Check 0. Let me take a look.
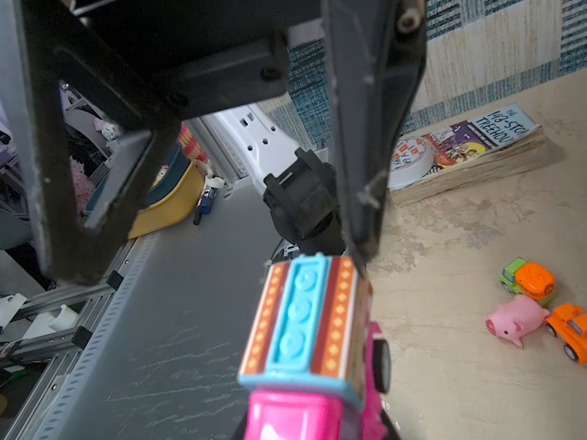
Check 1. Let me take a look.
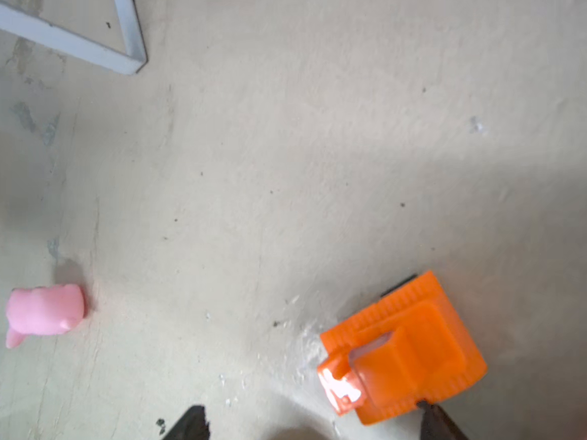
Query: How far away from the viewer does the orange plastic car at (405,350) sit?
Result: About 8.8 centimeters.
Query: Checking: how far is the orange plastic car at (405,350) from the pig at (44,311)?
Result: About 19.8 centimeters.
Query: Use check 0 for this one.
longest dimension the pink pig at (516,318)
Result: About 4.4 centimeters.
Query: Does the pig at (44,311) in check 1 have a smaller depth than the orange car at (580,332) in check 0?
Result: Yep.
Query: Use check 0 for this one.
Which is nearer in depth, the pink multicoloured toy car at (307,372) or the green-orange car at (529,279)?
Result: The pink multicoloured toy car.
